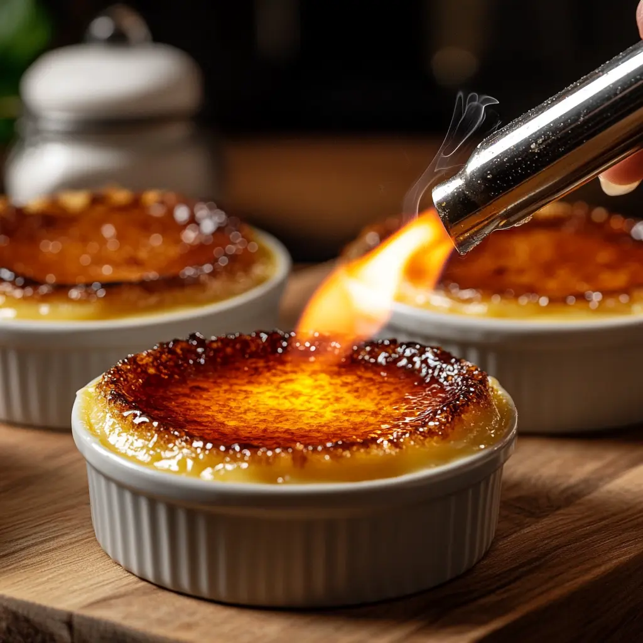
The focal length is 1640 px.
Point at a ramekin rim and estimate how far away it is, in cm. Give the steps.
Pixel: (287, 490)
Edge pixels: (87, 461), (508, 455)
Apparent size = sqrt((508 - 87)^2 + (461 - 455)^2) = 421 px
Physical size: about 9.2 cm
Distance from the camera = focal length * physical size / apparent size = 1640 * 9.2 / 421 = 35.8 cm
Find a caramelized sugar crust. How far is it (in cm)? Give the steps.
Pixel: (291, 402)
Edge pixels: (91, 402), (493, 399)
Apparent size = sqrt((493 - 91)^2 + (402 - 399)^2) = 402 px
Physical size: about 9.6 cm
Distance from the camera = focal length * physical size / apparent size = 1640 * 9.6 / 402 = 39.2 cm
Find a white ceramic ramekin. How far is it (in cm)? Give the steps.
Pixel: (294, 529)
Edge pixels: (95, 525), (493, 532)
Apparent size = sqrt((493 - 95)^2 + (532 - 525)^2) = 398 px
Physical size: about 8.7 cm
Distance from the camera = focal length * physical size / apparent size = 1640 * 8.7 / 398 = 35.8 cm
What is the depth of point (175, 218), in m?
0.544
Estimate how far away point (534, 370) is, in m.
0.461
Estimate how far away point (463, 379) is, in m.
0.392
